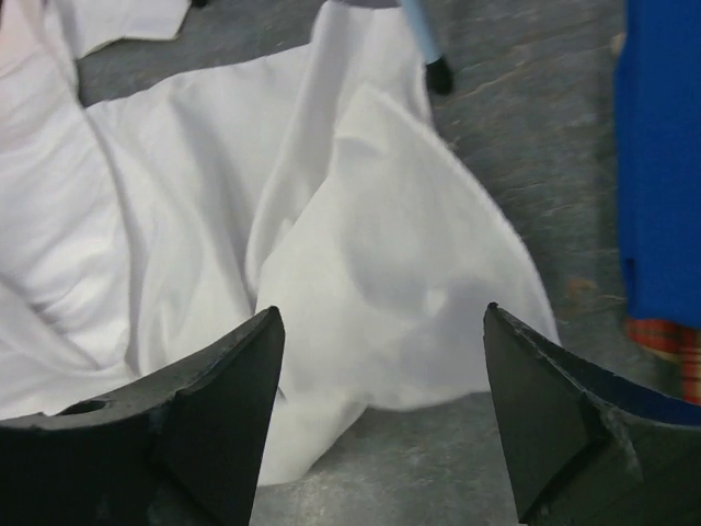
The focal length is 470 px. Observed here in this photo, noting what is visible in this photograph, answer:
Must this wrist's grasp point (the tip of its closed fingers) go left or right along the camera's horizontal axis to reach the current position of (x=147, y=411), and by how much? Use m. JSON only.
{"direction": "left", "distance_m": 0.040}

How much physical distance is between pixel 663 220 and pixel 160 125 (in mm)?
409

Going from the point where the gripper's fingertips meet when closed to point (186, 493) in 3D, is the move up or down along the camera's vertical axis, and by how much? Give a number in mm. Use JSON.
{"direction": "down", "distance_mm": 22}

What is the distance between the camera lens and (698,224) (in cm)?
20.4

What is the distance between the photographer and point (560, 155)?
325 millimetres

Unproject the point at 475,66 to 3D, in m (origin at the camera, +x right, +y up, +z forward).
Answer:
(0.101, 0.157, 0.371)

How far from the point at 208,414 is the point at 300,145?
1.022 feet

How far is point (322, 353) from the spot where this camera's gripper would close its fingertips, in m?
0.123

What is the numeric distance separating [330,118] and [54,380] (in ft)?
0.968

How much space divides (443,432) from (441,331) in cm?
8.3

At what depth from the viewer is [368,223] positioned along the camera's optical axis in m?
0.263

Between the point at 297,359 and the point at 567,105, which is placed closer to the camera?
the point at 297,359

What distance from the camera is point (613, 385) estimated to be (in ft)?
0.270

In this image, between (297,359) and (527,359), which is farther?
(297,359)

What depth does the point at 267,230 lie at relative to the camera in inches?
13.98

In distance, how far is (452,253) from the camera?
25.2 centimetres

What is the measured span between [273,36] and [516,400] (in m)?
0.433

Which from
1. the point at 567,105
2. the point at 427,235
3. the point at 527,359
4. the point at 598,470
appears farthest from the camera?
the point at 567,105

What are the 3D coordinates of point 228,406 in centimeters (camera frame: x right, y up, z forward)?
(-2.5, -3.0, 10.1)

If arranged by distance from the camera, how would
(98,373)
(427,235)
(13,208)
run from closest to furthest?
1. (427,235)
2. (98,373)
3. (13,208)

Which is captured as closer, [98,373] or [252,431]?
[252,431]

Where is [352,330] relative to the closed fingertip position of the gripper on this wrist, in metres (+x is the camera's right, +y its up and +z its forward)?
(-0.009, -0.019, 0.107)

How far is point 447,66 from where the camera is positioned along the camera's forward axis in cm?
35.6

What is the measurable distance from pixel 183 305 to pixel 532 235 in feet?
0.871

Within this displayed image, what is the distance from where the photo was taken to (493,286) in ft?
0.805

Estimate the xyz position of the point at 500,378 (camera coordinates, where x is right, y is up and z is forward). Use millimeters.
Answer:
(41, -32, 128)

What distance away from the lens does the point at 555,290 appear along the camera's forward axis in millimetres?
297
